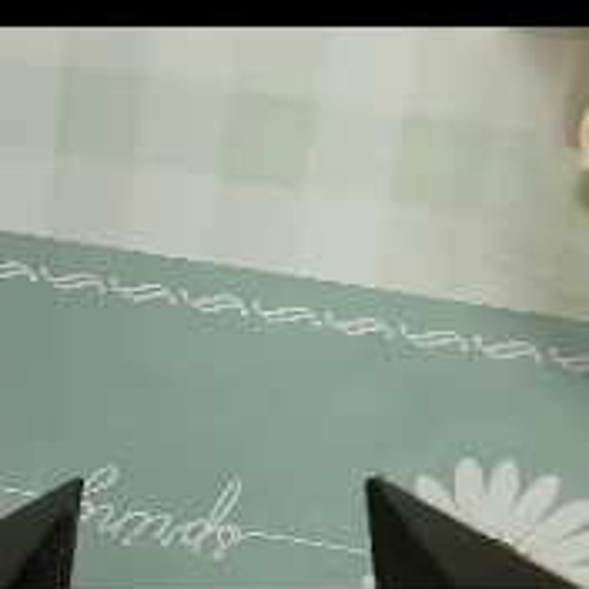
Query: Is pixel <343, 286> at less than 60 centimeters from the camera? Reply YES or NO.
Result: YES.
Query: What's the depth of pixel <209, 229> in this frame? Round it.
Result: About 37 centimeters.
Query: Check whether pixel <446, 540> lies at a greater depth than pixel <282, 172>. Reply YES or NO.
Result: NO.
